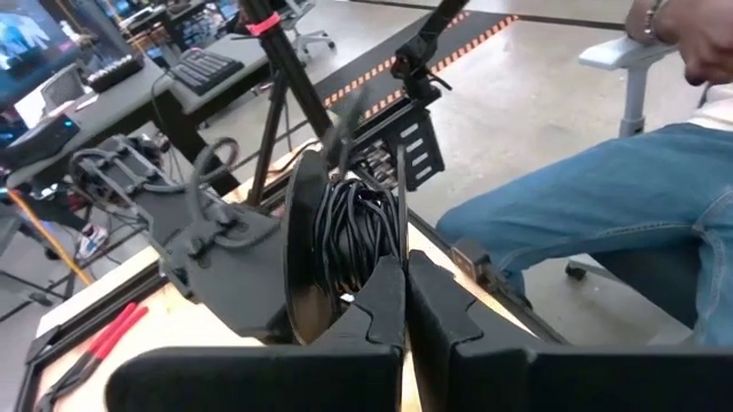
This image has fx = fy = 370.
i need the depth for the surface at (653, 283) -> About 669 millimeters.
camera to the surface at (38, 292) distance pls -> About 2495 millimeters.
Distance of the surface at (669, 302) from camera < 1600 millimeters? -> Yes.
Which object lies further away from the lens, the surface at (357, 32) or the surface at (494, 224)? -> The surface at (357, 32).
